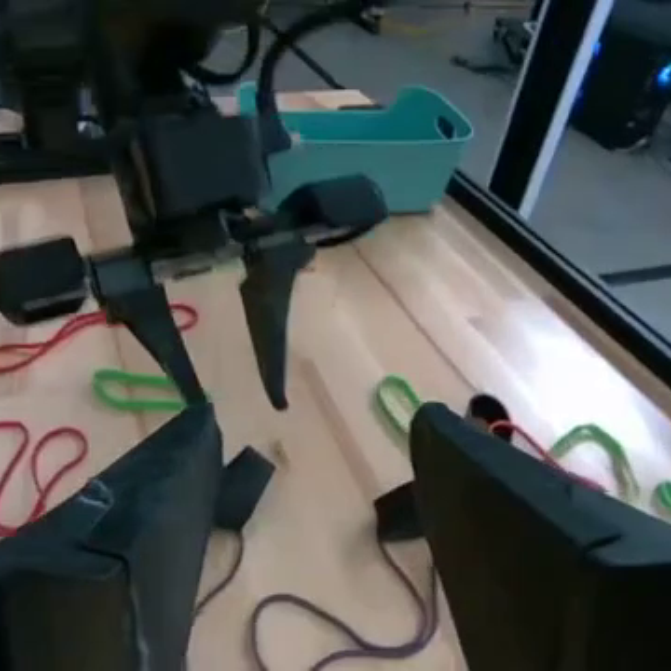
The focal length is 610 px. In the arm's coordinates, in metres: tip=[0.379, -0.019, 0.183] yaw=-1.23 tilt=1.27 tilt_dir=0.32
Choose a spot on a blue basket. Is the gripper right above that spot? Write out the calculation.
Blue basket: pixel (422, 150)
Going straight down, the gripper lands: below the picture
Gap right in the picture: about 0.125 m
Gap up in the picture: about 0.419 m
Picture right, in the arm's axes = (cos(yaw), sin(yaw)) = (cos(-1.23), sin(-1.23)) = (0.334, -0.942)
Picture up, in the arm's axes = (-sin(yaw), cos(yaw)) = (0.942, 0.334)
Move = gap right * picture right + gap up * picture up = 0.125 * (0.334, -0.942) + 0.419 * (0.942, 0.334) = (0.436, 0.022) m
Target = tip + move = (0.379, -0.019) + (0.436, 0.022) = (0.815, 0.003) m
Distance to move = sqrt(0.436^2 + 0.022^2) = 0.437 m
Lined up (within 0.02 m)? 0.437 >= 0.02, so no
